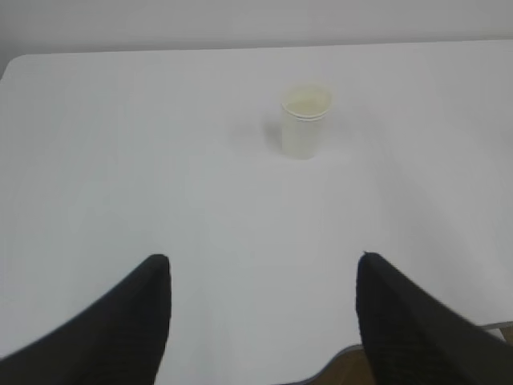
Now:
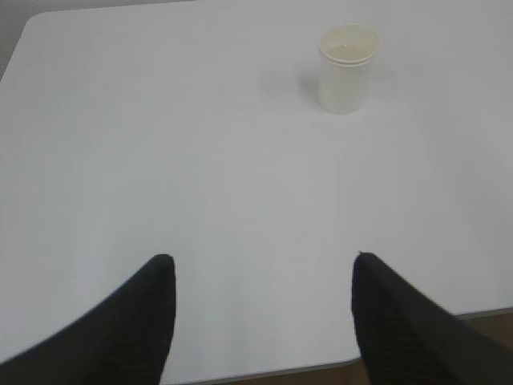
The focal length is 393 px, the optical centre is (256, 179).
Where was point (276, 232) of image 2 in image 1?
[240, 266]
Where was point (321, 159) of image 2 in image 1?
[281, 200]
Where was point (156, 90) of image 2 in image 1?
[133, 132]
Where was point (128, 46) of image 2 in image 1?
[107, 91]
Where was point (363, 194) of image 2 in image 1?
[318, 232]
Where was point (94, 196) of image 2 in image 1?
[71, 232]
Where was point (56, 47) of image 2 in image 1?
[37, 89]
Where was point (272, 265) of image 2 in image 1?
[235, 297]
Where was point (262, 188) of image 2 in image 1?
[228, 226]
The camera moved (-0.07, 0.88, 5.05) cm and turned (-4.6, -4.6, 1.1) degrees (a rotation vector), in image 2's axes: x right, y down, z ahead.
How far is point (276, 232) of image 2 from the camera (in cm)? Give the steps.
Match in image 1: (240, 266)
Lens distortion: small
Without the rotation = (240, 266) rotated by (4.6, 4.6, -1.1) degrees = (273, 233)
Parallax in x = 273 − 276 = -3 px, too small to triangulate
Depth ≈ 39.3 cm
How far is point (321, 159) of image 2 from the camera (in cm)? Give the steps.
Match in image 1: (281, 200)
Lens distortion: small
Without the rotation = (281, 200) rotated by (4.6, 4.6, -1.1) degrees = (313, 168)
Parallax in y = 168 − 159 = 9 px, too small to triangulate
Depth ≈ 45.2 cm
